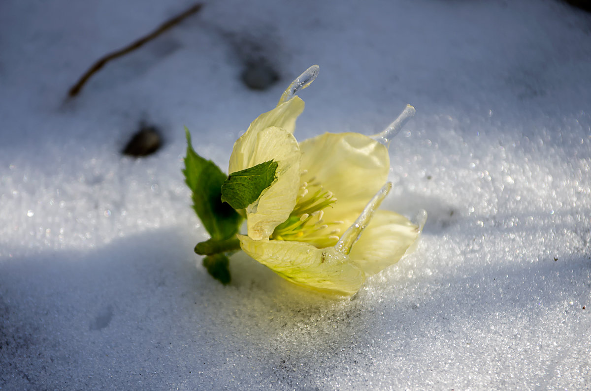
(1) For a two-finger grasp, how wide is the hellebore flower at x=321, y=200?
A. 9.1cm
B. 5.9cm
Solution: B
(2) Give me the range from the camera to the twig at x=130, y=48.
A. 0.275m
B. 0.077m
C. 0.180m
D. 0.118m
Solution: A
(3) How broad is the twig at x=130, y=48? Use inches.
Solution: 0.1in
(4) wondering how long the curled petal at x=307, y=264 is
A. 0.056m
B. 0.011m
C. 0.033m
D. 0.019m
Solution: C
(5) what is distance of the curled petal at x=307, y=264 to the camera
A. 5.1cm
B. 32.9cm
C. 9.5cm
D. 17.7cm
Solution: D
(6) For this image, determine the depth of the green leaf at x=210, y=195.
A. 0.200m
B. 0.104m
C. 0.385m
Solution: A
